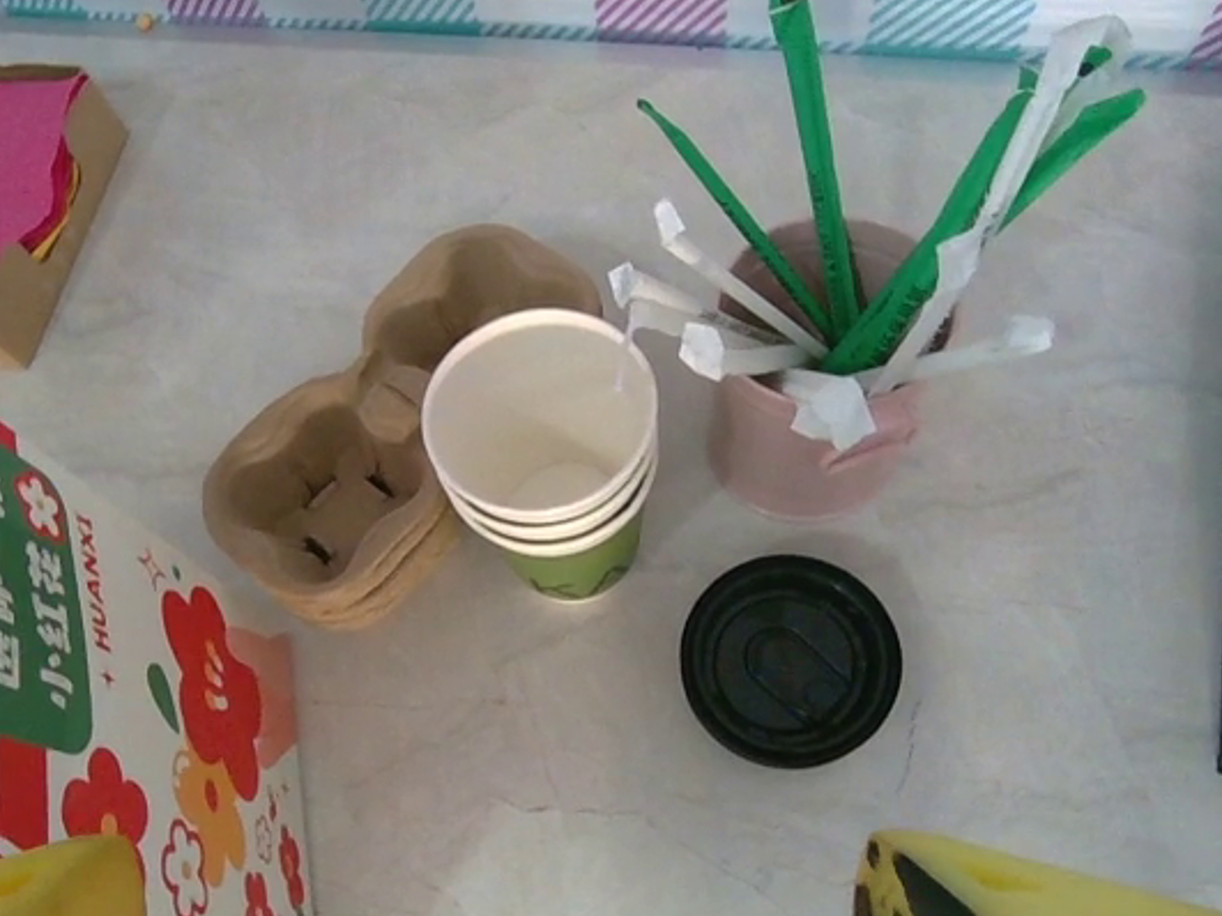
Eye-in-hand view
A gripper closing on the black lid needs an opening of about 9 cm.
